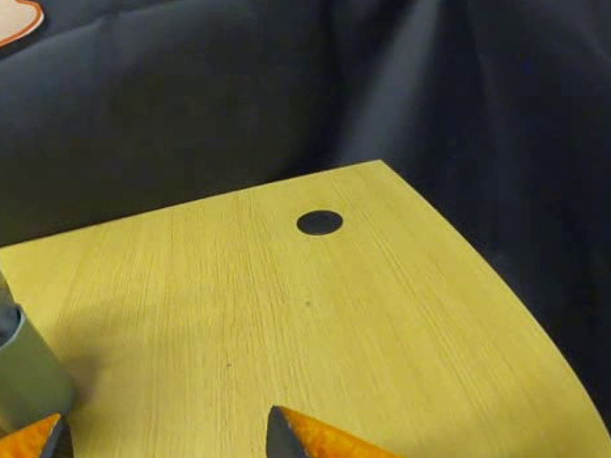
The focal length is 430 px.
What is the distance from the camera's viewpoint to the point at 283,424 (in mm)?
130

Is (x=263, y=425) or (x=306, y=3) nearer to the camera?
(x=263, y=425)

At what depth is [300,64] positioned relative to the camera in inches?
21.66

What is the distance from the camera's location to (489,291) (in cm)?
36.9

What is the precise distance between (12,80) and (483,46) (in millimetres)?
702

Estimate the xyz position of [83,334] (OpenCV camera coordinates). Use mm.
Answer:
(-215, 121, 361)

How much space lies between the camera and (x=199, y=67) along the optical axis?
0.51m

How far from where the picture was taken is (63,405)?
0.27m

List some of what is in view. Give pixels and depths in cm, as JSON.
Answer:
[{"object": "desktop", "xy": [242, 350], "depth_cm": 33.5}]

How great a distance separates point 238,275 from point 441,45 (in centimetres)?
49.8

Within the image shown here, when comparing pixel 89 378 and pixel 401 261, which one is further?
pixel 401 261

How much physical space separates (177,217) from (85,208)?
0.487 feet

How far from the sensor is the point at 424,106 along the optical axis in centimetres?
62.1

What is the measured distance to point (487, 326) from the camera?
0.33 metres

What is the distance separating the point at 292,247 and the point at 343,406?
22.9 cm

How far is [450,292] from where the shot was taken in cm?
37.4

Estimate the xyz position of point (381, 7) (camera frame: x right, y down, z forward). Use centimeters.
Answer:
(14.1, -36.2, 53.9)

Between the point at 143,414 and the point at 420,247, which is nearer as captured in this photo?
the point at 143,414
